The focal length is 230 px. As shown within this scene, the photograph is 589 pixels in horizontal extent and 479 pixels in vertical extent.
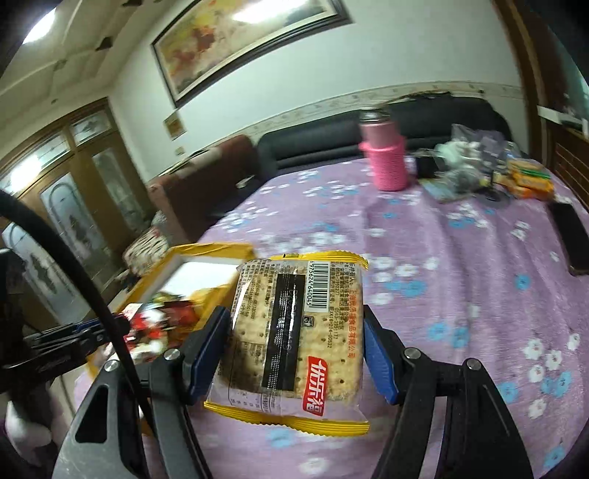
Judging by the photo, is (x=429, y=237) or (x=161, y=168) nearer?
(x=429, y=237)

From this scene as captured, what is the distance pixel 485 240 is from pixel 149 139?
10.640 feet

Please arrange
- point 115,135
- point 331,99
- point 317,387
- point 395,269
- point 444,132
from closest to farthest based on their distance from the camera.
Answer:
1. point 317,387
2. point 395,269
3. point 444,132
4. point 331,99
5. point 115,135

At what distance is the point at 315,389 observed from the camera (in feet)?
0.271

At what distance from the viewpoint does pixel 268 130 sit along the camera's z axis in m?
1.708

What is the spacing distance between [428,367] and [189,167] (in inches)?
60.67

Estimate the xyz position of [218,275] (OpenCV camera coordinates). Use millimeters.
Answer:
(-127, 45, 376)

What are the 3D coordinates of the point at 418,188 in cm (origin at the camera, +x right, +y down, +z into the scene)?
(25.0, -12.0, 38.6)

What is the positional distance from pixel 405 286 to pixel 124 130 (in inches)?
147.88

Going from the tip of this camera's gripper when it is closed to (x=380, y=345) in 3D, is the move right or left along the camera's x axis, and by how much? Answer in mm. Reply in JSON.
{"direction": "right", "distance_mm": 34}

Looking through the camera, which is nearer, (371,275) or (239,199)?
(371,275)

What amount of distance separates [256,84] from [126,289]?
2.692m

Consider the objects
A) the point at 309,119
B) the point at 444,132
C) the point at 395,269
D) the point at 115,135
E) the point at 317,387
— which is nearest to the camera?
the point at 317,387

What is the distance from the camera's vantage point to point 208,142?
1998 millimetres

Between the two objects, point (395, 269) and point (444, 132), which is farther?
point (444, 132)

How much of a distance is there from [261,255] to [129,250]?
253.3cm

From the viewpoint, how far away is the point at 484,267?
7.76 inches

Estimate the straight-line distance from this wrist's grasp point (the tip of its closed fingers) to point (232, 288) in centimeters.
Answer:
17.2

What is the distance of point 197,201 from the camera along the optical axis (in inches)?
54.33

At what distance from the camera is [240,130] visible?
1.793 metres

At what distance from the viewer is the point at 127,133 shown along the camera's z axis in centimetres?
232.1

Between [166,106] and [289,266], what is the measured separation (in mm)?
2724

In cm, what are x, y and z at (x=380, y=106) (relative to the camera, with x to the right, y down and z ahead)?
(15.8, -25.6, 32.7)

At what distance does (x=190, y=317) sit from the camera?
252mm

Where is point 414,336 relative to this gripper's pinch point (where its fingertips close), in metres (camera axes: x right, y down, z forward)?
(0.116, 0.047, 0.053)

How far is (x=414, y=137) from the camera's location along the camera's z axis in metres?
1.087

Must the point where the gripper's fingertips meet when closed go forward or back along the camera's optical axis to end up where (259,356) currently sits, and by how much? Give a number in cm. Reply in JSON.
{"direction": "back", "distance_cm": 3.6}
